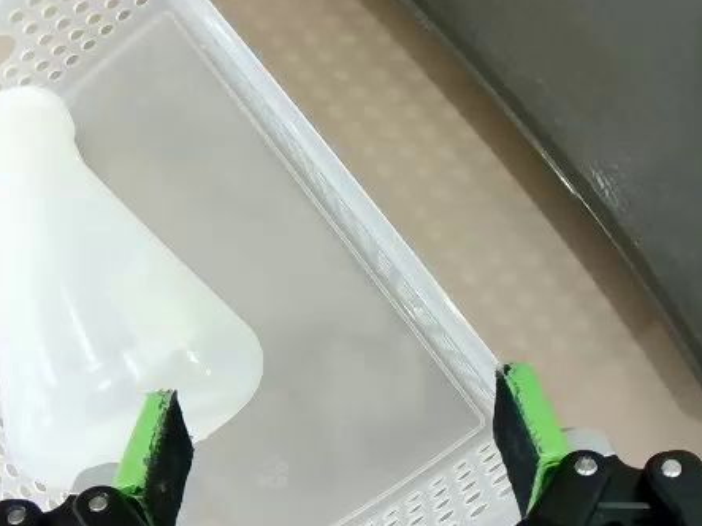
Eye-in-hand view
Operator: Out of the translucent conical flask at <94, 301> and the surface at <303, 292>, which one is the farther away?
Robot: The surface at <303, 292>.
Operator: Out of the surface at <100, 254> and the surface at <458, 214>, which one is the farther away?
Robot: The surface at <458, 214>.
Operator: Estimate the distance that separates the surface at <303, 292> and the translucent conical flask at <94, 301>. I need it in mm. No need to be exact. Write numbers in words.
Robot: Ninety-six millimetres.
